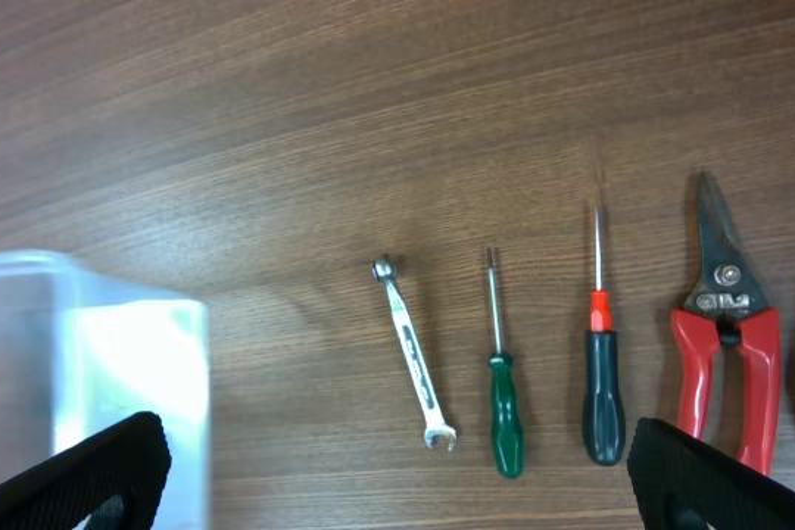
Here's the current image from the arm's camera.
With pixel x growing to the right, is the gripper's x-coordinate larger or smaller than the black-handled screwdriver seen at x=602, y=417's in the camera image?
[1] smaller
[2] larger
[1] smaller
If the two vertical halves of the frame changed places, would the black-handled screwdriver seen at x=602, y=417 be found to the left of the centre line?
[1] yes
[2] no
[1] yes
